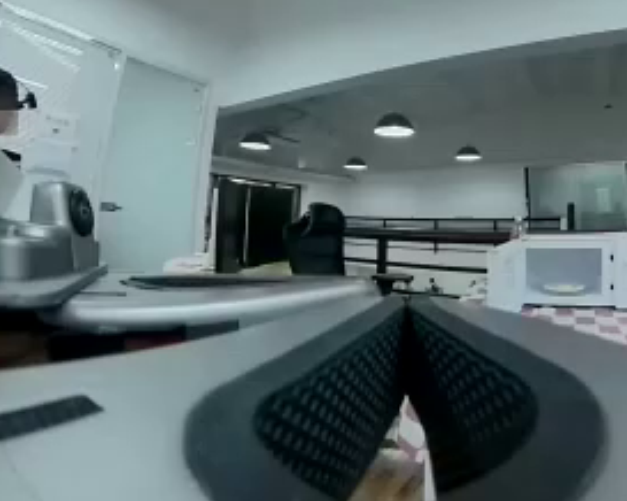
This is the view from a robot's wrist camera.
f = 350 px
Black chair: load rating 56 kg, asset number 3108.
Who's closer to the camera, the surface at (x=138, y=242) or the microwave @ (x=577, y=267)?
The microwave @ (x=577, y=267).
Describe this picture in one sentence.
A robot gripper's dark, textured fingers fill the foreground of a bright indoor space with a grey machine on the left, a black chair, a railing and dome-shaped ceiling lamps.
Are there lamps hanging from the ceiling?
Yes, several dome-shaped lamps hang from the ceiling.
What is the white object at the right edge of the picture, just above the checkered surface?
It is a white microwave.
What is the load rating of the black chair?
56 kg
